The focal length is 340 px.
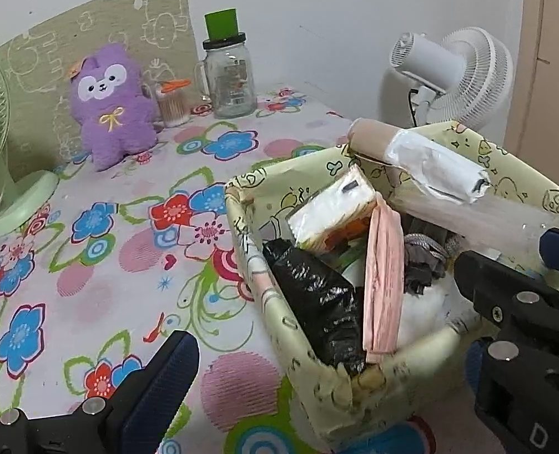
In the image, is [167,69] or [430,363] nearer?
[430,363]

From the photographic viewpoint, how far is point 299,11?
62.2 cm

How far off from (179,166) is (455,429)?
0.44 meters

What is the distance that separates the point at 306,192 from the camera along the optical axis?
233 mm

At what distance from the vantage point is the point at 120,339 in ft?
0.83

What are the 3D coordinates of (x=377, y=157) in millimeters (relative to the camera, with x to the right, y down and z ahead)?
(62, -45, 209)

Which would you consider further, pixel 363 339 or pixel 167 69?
pixel 167 69

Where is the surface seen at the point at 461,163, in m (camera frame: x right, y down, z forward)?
(0.100, -0.037, 0.169)

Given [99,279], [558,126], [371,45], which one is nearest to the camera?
[99,279]

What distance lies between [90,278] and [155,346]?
0.429ft

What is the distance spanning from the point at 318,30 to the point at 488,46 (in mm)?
373

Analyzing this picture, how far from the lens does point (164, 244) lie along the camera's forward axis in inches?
13.28

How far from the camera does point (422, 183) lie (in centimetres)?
18.4

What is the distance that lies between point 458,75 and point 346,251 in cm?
64.7

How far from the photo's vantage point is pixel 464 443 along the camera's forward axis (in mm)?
150

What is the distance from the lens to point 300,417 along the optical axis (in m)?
0.19

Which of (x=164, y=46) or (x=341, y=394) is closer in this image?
(x=341, y=394)

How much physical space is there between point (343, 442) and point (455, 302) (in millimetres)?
124

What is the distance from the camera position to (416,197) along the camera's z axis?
19.0 centimetres

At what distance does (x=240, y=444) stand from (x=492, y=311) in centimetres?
16.9

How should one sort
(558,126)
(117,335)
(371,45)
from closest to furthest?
(117,335) → (371,45) → (558,126)

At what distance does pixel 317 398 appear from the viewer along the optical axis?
0.11m

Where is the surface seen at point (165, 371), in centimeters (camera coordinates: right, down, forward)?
(-3.5, 4.2, 9.1)
